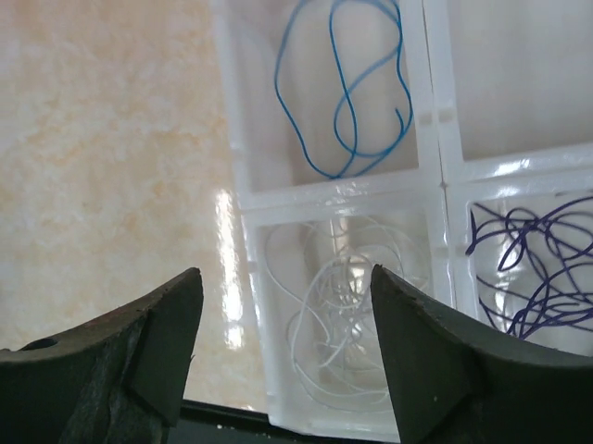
Now find how far point 577,420 is from point 485,126.
Options: 23cm | 11cm | 5cm
23cm
I need to know which is nearer the camera, point 497,366 or point 344,122.
Options: point 497,366 | point 344,122
point 497,366
How far from the camera would you say point 169,340 is?
Options: 16cm | 11cm
11cm
Find the depth of point 71,48.
Options: 19cm | 132cm | 69cm | 36cm
36cm
Distance of point 42,303 from camera < 70cm?
Options: No | Yes
Yes
So how far away from us is point 577,420 in this picture?
Options: 3cm | 5cm
5cm
Tell me how far into the scene point 485,126 sits, measured from the camera.
Options: 24cm | 47cm | 13cm | 91cm
24cm
